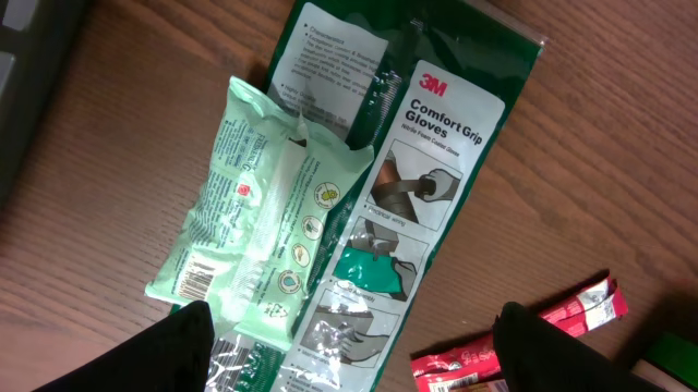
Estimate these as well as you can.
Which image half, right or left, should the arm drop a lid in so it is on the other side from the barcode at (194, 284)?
right
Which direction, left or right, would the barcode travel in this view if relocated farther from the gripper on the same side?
left
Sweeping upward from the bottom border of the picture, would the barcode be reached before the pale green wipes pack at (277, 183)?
yes
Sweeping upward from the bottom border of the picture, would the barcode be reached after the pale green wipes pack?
no
